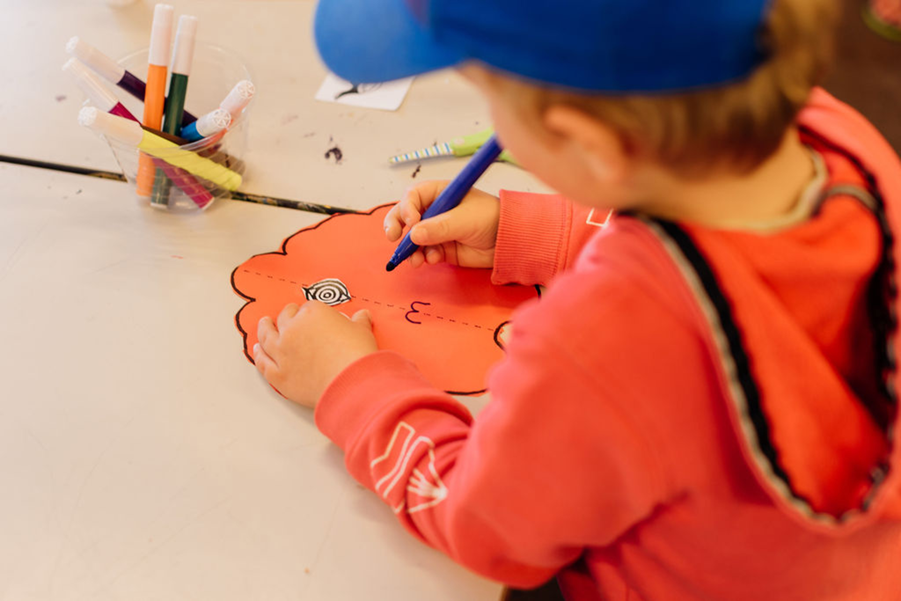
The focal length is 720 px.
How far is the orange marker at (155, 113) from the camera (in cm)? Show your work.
Edges: (164, 4), (145, 199)
Physical size across the line of sight ≈ 18.3 cm
Size in pixels = sqrt((164 - 145)^2 + (199 - 4)^2) = 196 px
Depth = focal length * physical size / size in pixels = 720 * 18.3 / 196 = 67.2 cm
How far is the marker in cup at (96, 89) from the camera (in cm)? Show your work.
Edges: (72, 58), (128, 119)
Physical size across the line of sight ≈ 7.6 cm
Size in pixels = sqrt((128 - 72)^2 + (119 - 58)^2) = 83 px
Depth = focal length * physical size / size in pixels = 720 * 7.6 / 83 = 65.9 cm
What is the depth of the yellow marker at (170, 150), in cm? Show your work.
Edges: (80, 111), (241, 184)
Physical size across the line of sight ≈ 16.0 cm
Size in pixels = sqrt((241 - 80)^2 + (184 - 111)^2) = 177 px
Depth = focal length * physical size / size in pixels = 720 * 16.0 / 177 = 65.1 cm
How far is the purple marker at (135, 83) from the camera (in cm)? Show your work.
Edges: (68, 41), (187, 122)
Physical size across the line of sight ≈ 13.6 cm
Size in pixels = sqrt((187 - 68)^2 + (122 - 41)^2) = 144 px
Depth = focal length * physical size / size in pixels = 720 * 13.6 / 144 = 68.0 cm
